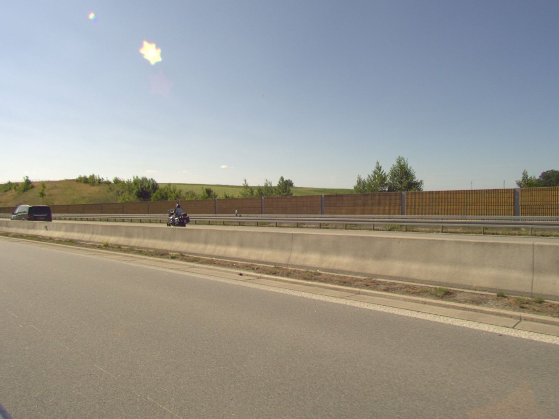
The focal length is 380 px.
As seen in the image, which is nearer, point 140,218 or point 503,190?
point 503,190

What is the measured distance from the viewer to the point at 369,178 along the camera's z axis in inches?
1195

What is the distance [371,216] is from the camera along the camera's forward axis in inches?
904

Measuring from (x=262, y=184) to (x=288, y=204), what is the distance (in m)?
10.1

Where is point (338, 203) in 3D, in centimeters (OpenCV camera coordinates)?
(402, -43, 2618)

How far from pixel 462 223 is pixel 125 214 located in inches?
1541

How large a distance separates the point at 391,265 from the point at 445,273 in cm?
106

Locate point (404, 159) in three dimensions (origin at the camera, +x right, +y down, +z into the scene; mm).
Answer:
(9458, -3662, 28704)

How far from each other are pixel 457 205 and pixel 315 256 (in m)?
15.3

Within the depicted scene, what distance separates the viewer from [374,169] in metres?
30.1

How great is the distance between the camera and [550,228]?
16.7 meters

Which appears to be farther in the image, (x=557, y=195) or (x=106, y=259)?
(x=557, y=195)

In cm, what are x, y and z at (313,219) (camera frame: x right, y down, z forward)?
(246, 68, 2772)

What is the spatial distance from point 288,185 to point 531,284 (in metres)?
31.4

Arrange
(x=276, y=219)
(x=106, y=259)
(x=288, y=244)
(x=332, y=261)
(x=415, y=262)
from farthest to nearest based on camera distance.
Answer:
1. (x=276, y=219)
2. (x=106, y=259)
3. (x=288, y=244)
4. (x=332, y=261)
5. (x=415, y=262)

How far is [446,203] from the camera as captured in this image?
21437 millimetres

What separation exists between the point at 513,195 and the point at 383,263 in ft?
50.3

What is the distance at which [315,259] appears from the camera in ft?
28.5

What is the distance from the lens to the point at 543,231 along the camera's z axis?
18399 millimetres

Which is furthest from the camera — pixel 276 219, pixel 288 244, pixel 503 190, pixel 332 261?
pixel 276 219

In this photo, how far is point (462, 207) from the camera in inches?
821

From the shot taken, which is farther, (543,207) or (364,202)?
(364,202)

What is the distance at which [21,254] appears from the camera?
13.8 metres
